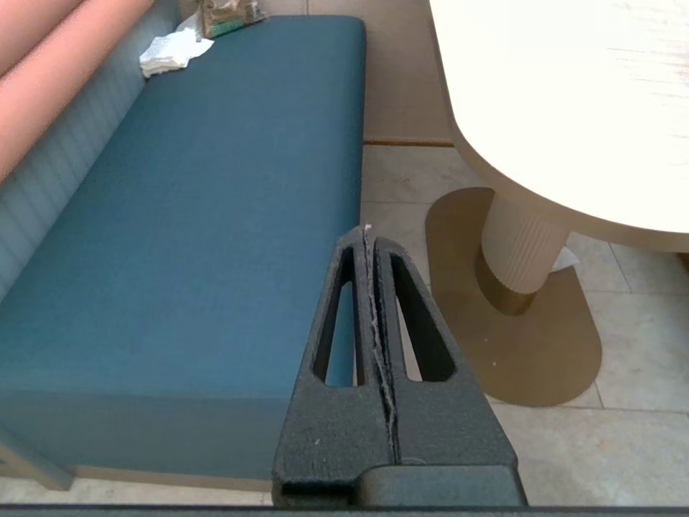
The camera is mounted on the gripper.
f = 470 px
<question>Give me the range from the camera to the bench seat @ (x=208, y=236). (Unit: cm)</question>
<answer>about 72.8 cm</answer>
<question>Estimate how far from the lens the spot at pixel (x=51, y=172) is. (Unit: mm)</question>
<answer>about 759 mm</answer>
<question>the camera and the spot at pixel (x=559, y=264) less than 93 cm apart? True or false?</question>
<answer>false</answer>
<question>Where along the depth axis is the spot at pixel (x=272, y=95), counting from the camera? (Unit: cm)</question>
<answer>about 102.2 cm</answer>
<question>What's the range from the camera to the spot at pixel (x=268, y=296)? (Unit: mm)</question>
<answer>about 648 mm</answer>
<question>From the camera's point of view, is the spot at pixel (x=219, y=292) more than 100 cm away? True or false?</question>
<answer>false</answer>
